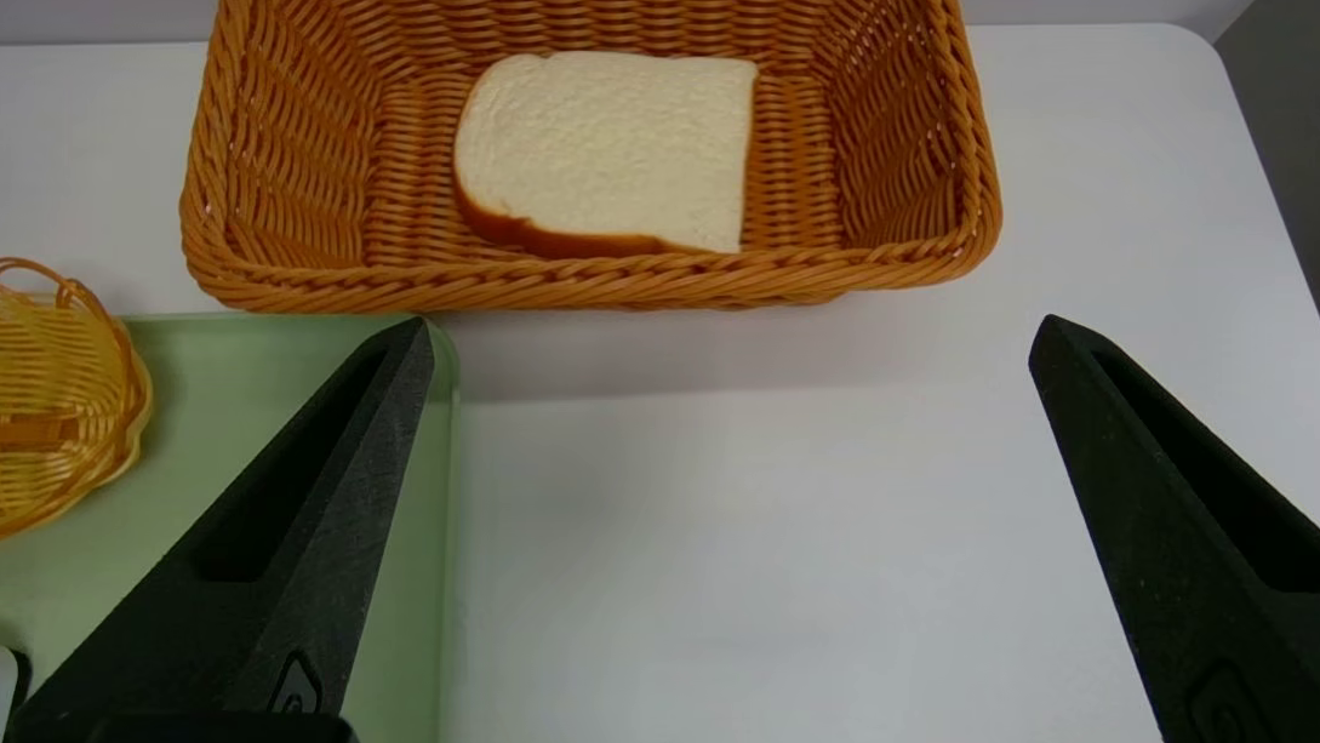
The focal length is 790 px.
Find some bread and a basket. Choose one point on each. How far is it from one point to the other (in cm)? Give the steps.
Bread: pixel (603, 136), depth ≈ 35.3 cm
Basket: pixel (366, 17), depth ≈ 36.4 cm
Difference across the image ≈ 12.6 cm
Depth difference = 36.4 - 35.3 = 1.1 cm
Distance = √(difference across the image² + depth difference²) = √(12.6² + 1.1²) = 12.6 cm
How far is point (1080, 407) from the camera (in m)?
0.104
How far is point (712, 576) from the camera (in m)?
0.321
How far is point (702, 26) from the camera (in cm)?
38.3
